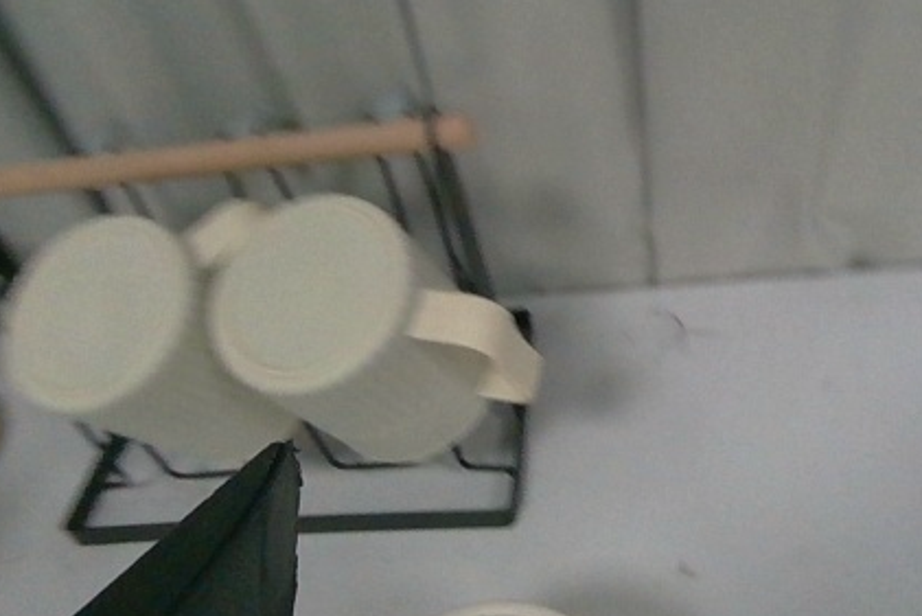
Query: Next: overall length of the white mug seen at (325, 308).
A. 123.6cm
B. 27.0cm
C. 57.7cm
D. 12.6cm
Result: D
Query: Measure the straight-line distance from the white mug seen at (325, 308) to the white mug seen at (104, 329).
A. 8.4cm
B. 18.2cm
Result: A
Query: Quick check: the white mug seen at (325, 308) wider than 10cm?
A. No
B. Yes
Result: A
